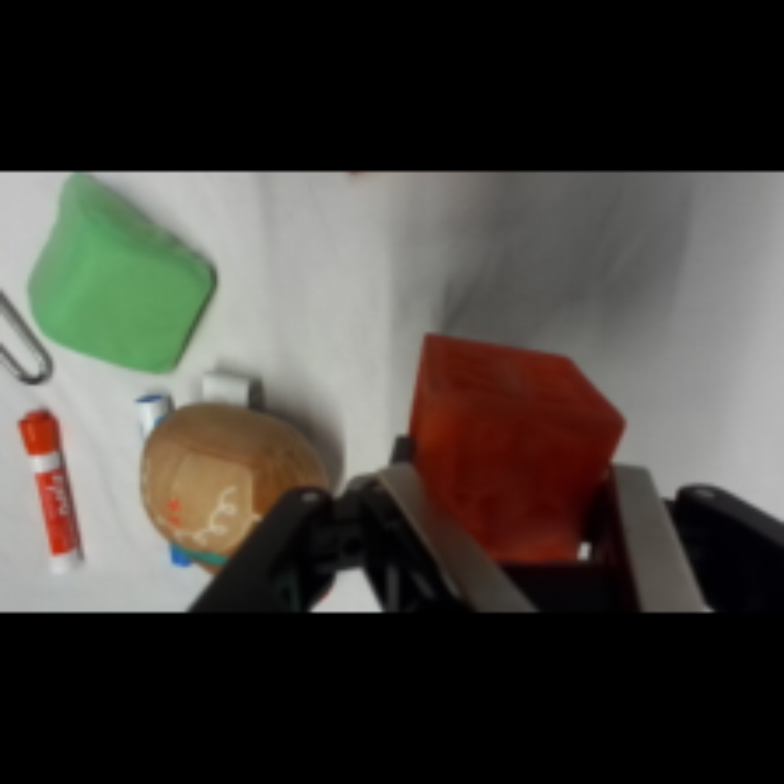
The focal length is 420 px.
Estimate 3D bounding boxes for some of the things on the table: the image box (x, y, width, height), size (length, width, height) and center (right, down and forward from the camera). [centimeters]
- green bean bag: [28, 175, 186, 199]; [8.5, 7.9, 4.5]; [-15.1, -5.9, 23.5] cm

